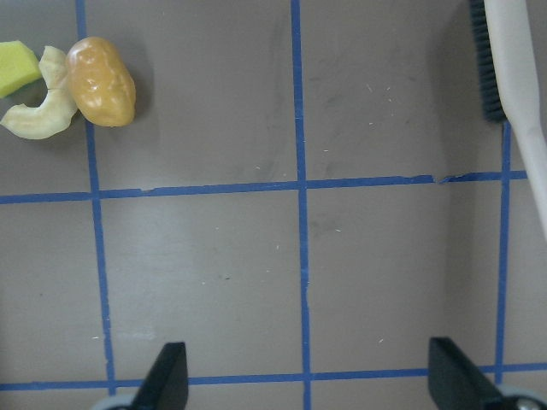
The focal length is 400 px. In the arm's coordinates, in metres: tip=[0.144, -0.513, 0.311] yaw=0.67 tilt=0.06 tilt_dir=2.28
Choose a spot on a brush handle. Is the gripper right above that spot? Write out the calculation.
Brush handle: pixel (509, 33)
Going straight down, the gripper lands at: (288, 242)
Offset right in the picture ~ 0.225 m
Offset up in the picture ~ 0.213 m
Picture right, in the arm's axes = (cos(yaw), sin(yaw)) = (cos(0.67), sin(0.67)) = (0.784, 0.621)
Picture up, in the arm's axes = (-sin(yaw), cos(yaw)) = (-0.621, 0.784)
Move = offset right * picture right + offset up * picture up = 0.225 * (0.784, 0.621) + 0.213 * (-0.621, 0.784) = (0.044, 0.307) m
New position = tip + move = (0.144, -0.513) + (0.044, 0.307) = (0.188, -0.206) m
Length of the move = sqrt(0.044**2 + 0.307**2) = 0.310 m
Lined up (within 0.02 m)? 0.310 >= 0.02, so no
